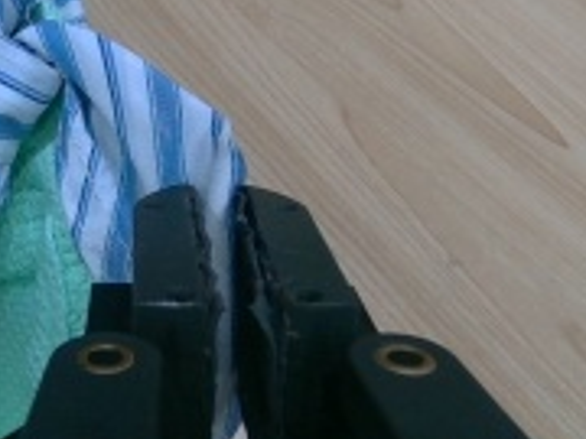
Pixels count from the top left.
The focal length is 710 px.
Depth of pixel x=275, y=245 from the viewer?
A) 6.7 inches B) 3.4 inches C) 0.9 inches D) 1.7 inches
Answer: B
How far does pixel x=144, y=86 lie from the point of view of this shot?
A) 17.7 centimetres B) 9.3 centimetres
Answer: B
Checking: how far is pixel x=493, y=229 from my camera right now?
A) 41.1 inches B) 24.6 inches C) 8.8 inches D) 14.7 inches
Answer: C
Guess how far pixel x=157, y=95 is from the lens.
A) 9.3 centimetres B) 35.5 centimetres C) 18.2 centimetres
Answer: A
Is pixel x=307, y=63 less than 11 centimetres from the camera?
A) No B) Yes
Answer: A
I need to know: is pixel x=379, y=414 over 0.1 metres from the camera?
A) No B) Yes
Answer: A
